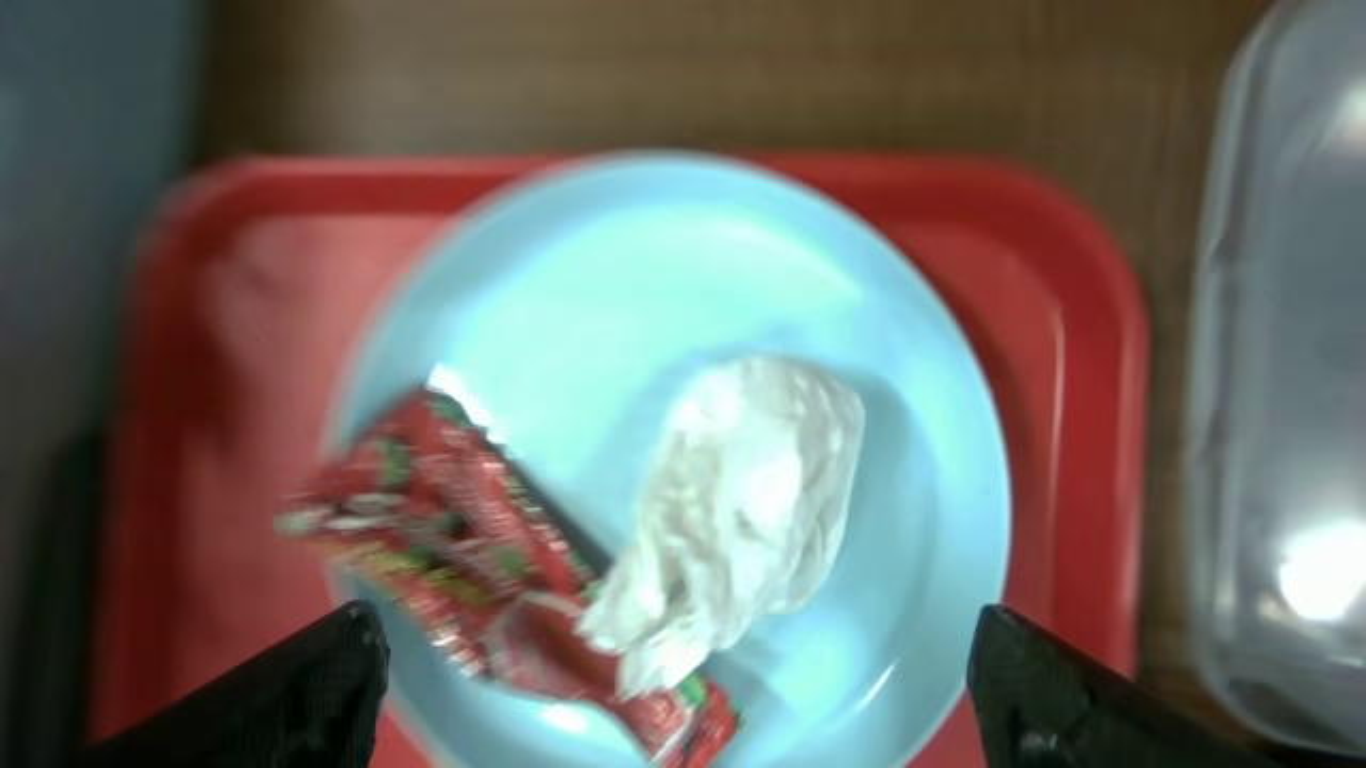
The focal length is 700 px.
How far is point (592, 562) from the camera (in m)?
0.209
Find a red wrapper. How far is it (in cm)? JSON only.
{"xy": [415, 513], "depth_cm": 19.9}
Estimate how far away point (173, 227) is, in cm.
22.7
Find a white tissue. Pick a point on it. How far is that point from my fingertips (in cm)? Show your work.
Where the fingertips would meet: at (674, 636), depth ≈ 9.5 cm
White tissue: at (741, 508), depth ≈ 18.2 cm
Forward = object depth − fingertip depth = 18.2 − 9.5 = 8.7 cm
Right of the fingertips ≈ 1.7 cm
Down from the fingertips ≈ -0.2 cm
Straight-line distance = √(forward² + right² + down²) = √(8.7² + 1.7² + (-0.2)²) = 8.9 cm
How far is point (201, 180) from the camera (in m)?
0.241
